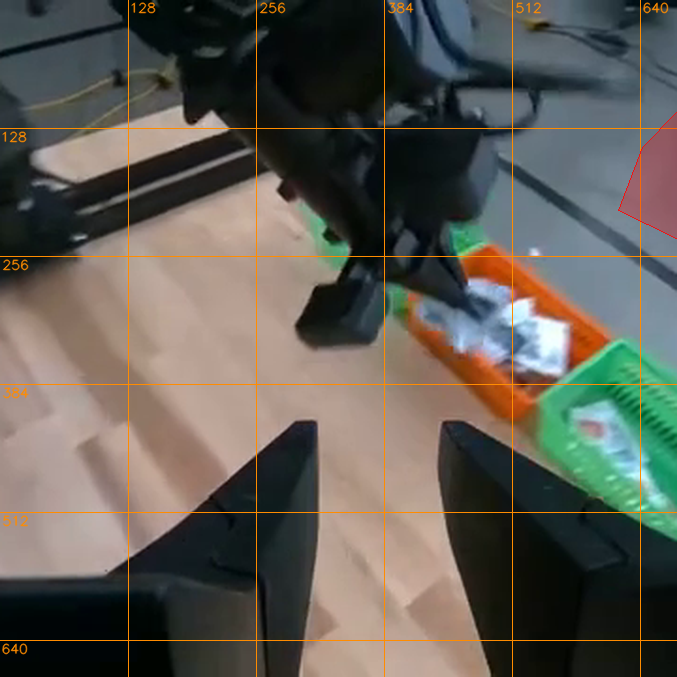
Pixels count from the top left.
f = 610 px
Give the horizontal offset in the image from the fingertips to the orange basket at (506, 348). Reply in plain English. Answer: Probably 135 millimeters to the right.
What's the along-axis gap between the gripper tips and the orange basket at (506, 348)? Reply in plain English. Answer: 374 millimeters ahead.
